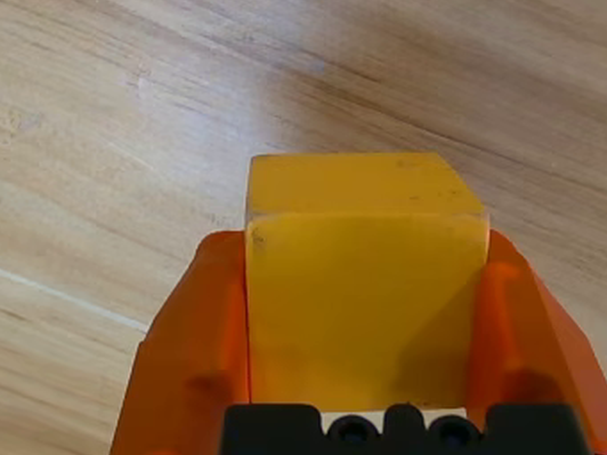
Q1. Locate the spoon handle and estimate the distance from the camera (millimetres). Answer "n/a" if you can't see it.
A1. n/a

